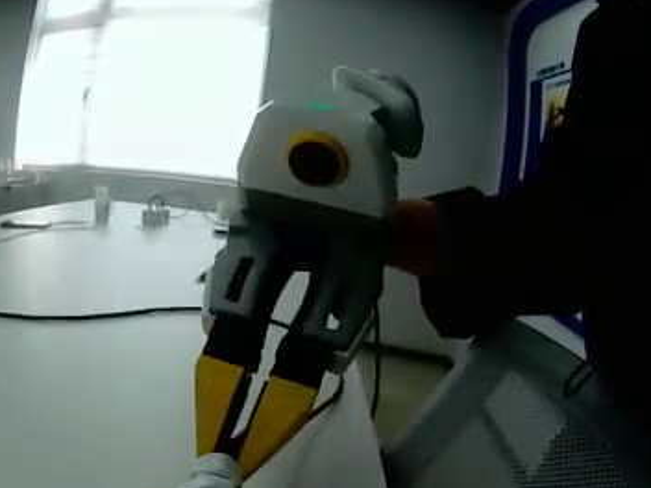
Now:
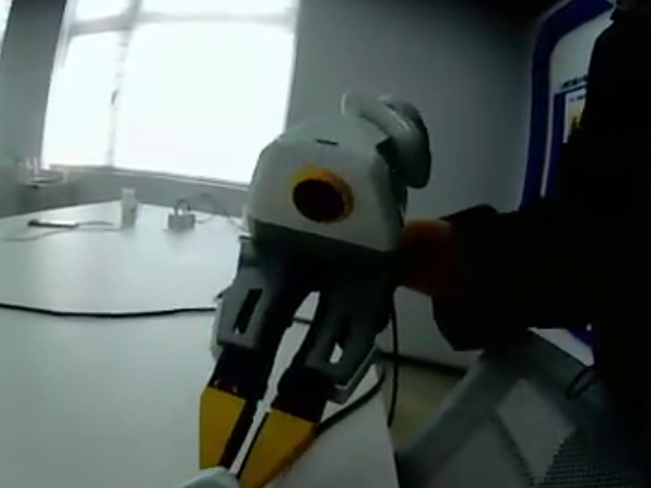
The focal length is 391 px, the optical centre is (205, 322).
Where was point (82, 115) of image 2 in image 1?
[54, 113]
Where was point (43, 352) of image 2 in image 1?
[17, 358]
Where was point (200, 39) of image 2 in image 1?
[172, 34]
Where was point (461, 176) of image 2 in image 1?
[439, 162]
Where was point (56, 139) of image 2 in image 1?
[28, 139]
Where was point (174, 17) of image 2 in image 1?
[146, 12]
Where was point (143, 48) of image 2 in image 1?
[115, 45]
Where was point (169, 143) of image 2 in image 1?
[142, 139]
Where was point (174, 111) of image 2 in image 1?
[147, 107]
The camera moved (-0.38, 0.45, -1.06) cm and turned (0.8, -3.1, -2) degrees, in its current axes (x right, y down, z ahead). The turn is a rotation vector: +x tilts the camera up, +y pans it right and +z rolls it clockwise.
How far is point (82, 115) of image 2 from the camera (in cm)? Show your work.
In image 1: (54, 113)
Lens distortion: too large to triangulate
Depth ≈ 252.3 cm
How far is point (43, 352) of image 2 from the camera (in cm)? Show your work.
In image 1: (17, 358)
Lens distortion: too large to triangulate
Depth ≈ 42.8 cm
